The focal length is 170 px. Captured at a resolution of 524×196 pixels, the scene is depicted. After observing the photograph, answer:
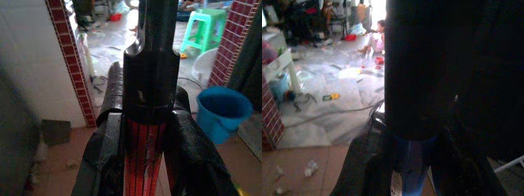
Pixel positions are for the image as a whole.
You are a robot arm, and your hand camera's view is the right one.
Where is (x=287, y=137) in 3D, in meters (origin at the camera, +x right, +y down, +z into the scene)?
(-0.672, 0.264, 1.050)

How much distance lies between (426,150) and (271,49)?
1283mm

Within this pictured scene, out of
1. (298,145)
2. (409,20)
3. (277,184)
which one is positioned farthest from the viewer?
(298,145)

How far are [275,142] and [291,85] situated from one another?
23.70 inches

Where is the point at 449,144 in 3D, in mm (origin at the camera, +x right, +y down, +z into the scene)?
(21, 19, 64)

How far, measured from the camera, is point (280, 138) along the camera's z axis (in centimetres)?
102.5

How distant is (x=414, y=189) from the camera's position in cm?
9.2

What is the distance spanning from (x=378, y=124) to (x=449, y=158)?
0.030 m

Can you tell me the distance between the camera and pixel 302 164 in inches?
35.38

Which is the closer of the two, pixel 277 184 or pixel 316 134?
pixel 277 184

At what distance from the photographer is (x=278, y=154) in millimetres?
943

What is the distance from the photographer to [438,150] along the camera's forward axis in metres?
0.069

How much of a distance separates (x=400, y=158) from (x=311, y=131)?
1191mm

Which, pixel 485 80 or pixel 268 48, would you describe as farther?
pixel 268 48

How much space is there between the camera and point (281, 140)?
102.8cm

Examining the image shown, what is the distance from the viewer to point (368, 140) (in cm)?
6.1

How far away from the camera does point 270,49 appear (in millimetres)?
1033
